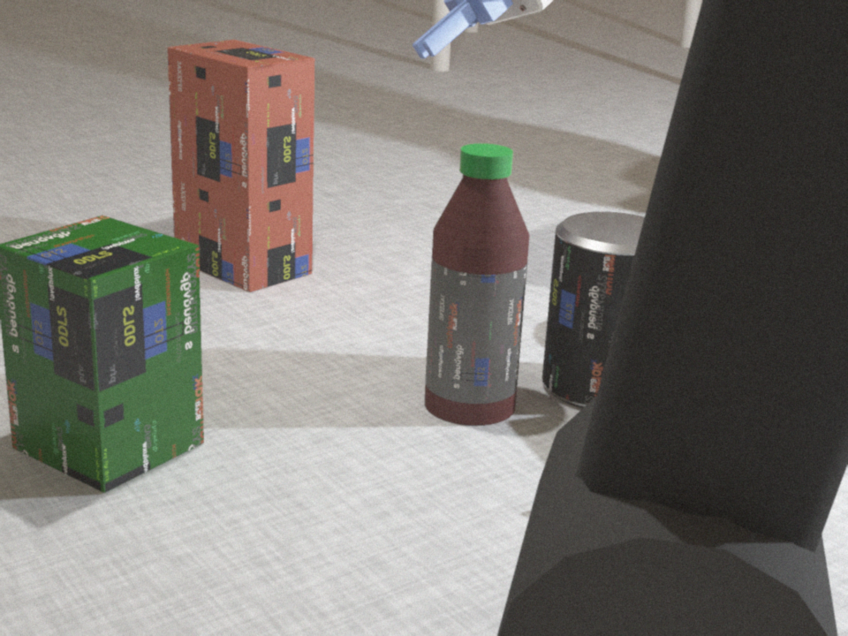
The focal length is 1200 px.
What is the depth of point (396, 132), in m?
1.406
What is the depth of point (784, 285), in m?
0.316
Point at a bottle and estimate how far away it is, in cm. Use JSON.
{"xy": [477, 294], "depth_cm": 69.2}
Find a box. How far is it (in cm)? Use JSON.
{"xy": [243, 159], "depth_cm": 87.4}
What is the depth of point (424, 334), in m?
0.852
